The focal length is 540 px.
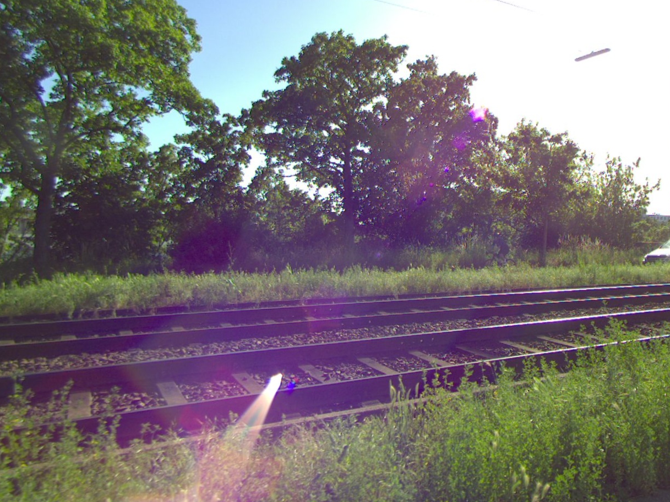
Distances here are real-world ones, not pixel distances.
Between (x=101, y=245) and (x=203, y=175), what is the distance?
5945 mm

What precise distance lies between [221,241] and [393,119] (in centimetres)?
1173

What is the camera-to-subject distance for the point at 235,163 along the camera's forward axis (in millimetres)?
28091

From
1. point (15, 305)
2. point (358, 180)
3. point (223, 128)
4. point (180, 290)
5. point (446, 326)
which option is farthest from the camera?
point (358, 180)

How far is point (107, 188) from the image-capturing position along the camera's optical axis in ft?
72.0

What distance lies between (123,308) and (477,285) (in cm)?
701

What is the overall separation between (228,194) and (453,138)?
10.6 m

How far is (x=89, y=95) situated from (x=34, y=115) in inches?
87.2

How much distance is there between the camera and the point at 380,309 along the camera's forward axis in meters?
9.61

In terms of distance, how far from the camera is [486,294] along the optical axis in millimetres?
10815

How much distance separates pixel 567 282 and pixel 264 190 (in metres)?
22.0

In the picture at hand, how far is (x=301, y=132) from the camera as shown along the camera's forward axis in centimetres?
3081

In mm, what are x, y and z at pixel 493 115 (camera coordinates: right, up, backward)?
(7999, 6570, -26358)

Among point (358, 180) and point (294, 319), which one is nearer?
point (294, 319)

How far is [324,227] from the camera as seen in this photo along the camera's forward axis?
1013 inches

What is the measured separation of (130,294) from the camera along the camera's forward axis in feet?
30.6

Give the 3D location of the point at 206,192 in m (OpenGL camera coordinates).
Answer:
(-5.76, 2.59, -25.39)

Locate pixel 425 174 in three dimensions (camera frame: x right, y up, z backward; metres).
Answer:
(4.68, 3.80, -27.32)

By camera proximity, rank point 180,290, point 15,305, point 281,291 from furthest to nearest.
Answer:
1. point 281,291
2. point 180,290
3. point 15,305

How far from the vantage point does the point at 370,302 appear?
9705 millimetres

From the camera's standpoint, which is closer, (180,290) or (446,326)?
(446,326)

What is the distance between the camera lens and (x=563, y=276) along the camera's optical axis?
521 inches

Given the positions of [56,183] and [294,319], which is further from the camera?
[56,183]
